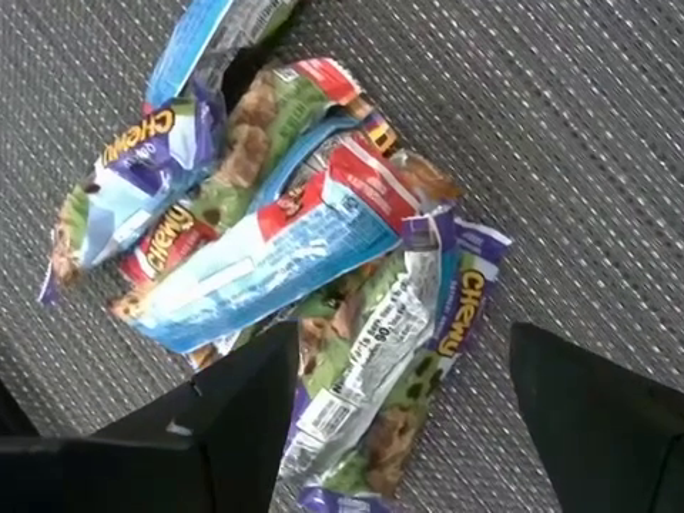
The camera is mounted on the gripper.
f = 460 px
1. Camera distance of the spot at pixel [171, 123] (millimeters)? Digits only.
159
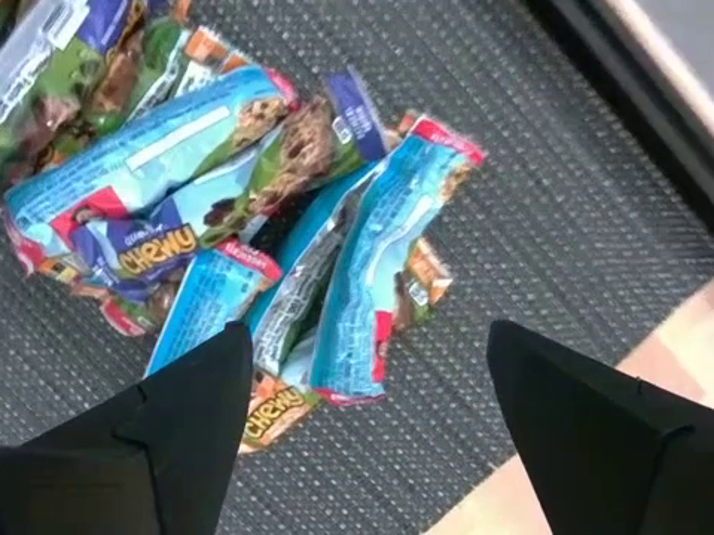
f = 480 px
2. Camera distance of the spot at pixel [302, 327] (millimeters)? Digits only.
220
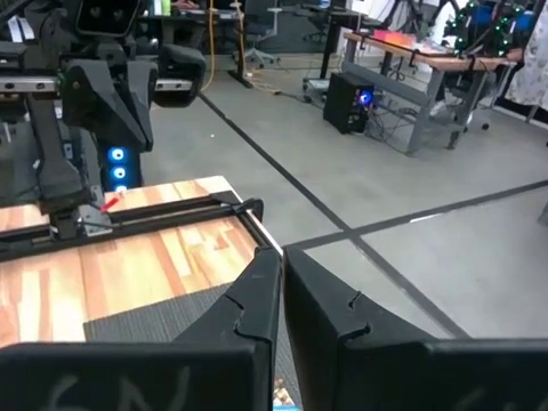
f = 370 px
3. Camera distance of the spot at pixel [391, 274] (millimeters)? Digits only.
2098
